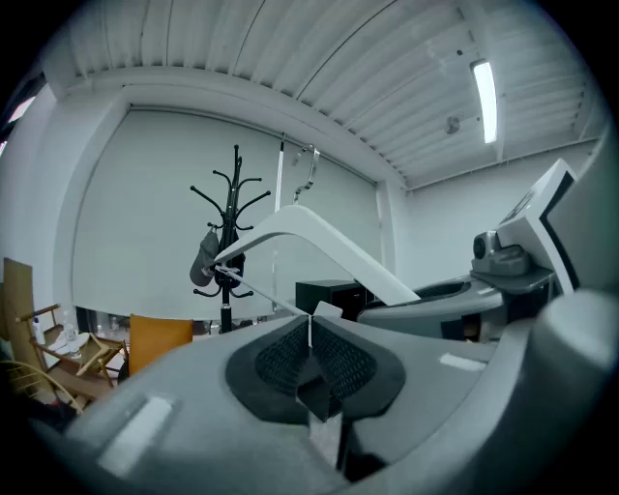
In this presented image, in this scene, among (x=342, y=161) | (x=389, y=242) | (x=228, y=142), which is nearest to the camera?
(x=228, y=142)

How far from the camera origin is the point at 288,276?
1.29 meters

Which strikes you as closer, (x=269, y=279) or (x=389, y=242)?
(x=269, y=279)

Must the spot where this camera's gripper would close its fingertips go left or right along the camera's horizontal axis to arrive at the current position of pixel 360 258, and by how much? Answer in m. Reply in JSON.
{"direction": "right", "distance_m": 0.036}

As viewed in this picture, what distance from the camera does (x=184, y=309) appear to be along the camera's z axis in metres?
0.79

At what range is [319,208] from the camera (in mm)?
1582

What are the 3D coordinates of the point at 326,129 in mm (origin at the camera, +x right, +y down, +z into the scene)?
(189, -1405, 1457)

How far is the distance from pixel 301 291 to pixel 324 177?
4.504 feet

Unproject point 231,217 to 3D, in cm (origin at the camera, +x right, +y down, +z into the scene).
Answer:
(-37.1, -14.0, 63.2)

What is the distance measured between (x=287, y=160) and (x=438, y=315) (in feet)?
5.57

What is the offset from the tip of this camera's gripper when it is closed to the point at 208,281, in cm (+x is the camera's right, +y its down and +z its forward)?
(-51.2, 12.1, 51.5)

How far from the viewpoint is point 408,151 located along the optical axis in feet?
6.16

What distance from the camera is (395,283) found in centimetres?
10.6

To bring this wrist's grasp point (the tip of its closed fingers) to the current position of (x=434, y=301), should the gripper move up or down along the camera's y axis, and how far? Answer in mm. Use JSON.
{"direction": "up", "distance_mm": 20}

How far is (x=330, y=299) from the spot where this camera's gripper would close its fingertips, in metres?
0.74

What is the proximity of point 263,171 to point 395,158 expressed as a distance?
2242mm

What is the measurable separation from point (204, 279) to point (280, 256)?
709 mm

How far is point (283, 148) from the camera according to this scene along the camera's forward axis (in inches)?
55.30

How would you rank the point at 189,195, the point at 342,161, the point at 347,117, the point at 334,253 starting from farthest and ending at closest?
1. the point at 342,161
2. the point at 347,117
3. the point at 189,195
4. the point at 334,253

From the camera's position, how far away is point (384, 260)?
2204mm

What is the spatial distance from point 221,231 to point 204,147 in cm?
78.3

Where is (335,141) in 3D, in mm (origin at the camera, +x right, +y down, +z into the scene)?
(308, -1322, 1588)

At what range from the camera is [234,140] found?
3.619 ft

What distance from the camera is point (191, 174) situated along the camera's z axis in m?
0.89

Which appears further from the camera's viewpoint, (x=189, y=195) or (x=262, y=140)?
(x=262, y=140)

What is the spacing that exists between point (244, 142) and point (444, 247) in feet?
11.75

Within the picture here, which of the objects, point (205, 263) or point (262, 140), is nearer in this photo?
point (205, 263)
